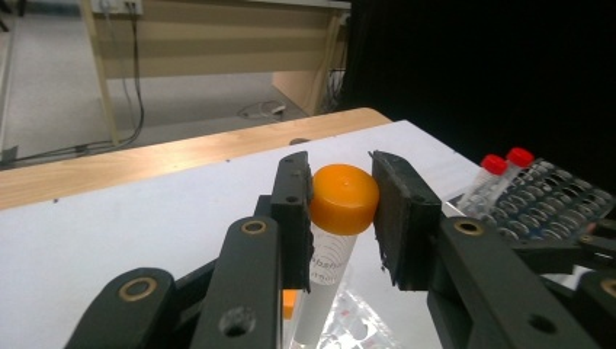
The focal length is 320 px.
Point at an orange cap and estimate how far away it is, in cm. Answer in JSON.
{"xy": [345, 199], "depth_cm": 9.7}
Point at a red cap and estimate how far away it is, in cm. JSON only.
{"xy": [493, 163], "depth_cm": 30.2}
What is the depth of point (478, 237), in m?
0.068
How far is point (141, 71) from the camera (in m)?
1.388
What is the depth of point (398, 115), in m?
1.406
